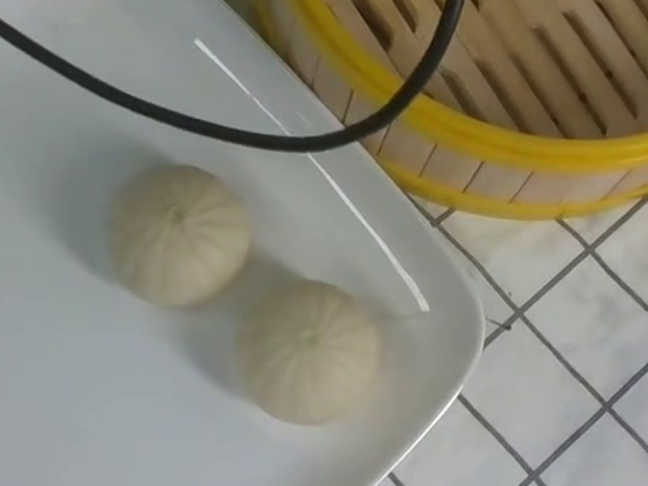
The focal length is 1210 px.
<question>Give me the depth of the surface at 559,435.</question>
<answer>Roughly 46.0 centimetres.</answer>
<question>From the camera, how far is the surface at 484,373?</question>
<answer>Its depth is about 46.4 centimetres.</answer>
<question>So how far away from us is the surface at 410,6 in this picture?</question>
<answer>It's about 48.2 centimetres away.</answer>
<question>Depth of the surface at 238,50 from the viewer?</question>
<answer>Estimated at 47.6 centimetres.</answer>
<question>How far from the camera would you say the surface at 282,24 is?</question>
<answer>46.3 centimetres or so.</answer>
